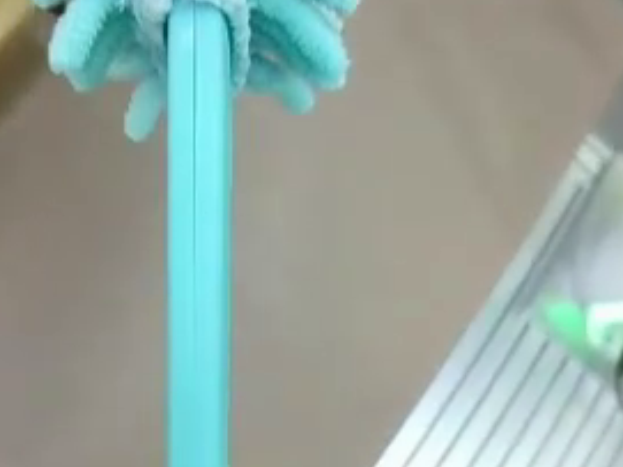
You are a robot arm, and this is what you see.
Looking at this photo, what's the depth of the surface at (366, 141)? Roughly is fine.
71 cm.
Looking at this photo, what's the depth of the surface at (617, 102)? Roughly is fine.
195 cm.
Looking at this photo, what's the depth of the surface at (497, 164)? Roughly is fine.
75 cm.
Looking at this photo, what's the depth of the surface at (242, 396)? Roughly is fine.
64 cm.
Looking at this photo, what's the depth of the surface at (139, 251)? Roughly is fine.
64 cm.
